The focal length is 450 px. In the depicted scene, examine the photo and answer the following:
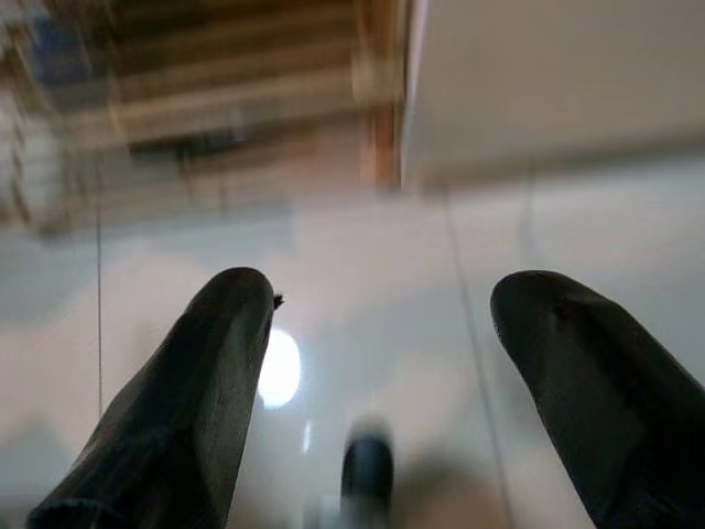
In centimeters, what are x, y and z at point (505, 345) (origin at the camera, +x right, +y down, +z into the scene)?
(3.4, 1.9, 9.9)

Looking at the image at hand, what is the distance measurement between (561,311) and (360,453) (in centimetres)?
57.0

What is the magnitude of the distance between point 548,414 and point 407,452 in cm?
59.5

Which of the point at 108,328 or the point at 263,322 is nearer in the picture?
the point at 263,322

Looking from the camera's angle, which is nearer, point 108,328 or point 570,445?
point 570,445

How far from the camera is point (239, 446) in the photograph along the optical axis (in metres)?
0.080

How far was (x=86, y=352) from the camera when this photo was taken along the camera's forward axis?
27.28 inches

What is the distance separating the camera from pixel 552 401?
8.2cm

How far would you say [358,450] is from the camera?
0.594m

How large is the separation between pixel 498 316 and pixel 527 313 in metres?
0.013

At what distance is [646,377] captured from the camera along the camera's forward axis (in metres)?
0.063

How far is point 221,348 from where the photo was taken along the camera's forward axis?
0.069m

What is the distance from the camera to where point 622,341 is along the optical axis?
0.068m

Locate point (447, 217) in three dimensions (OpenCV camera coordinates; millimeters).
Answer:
(151, -67, 710)

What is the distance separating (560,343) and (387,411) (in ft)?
1.969

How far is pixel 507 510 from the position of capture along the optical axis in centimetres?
60.1

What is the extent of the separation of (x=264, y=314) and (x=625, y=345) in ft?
0.221

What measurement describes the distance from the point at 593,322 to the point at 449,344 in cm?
60.3

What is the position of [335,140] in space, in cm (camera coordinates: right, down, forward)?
(-3.0, -20.8, 78.0)

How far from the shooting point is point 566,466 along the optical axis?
0.258 ft
